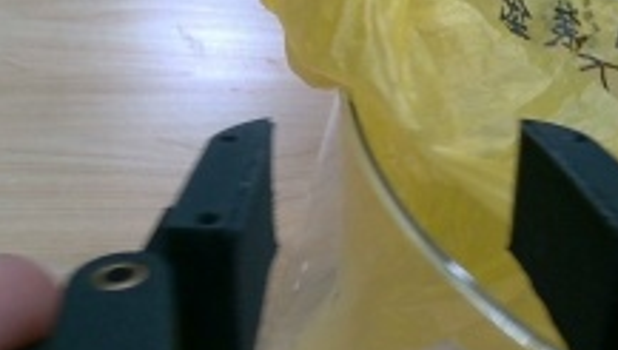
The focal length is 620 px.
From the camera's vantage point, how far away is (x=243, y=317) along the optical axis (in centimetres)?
7.8

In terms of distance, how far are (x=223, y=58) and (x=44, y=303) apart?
1.114ft

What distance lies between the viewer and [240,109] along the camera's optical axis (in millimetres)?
370

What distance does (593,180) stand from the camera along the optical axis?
0.082 m

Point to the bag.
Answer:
[536,49]

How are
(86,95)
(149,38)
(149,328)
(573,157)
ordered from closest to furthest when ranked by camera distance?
(149,328), (573,157), (86,95), (149,38)

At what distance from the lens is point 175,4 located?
0.427 metres

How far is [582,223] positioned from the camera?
0.080 meters

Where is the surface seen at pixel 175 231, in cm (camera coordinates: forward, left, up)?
(7.4, 1.5, -0.7)

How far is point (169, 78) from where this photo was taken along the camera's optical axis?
37.2 cm

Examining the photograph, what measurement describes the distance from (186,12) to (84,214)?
185 mm

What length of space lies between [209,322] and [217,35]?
0.359 m

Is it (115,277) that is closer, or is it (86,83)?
(115,277)

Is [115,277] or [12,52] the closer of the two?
[115,277]

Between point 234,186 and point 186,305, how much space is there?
17 mm

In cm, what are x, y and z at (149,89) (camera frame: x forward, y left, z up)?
(36.1, 9.2, 5.0)

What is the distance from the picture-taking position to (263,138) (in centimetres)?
10.1

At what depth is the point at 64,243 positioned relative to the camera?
11.07 inches
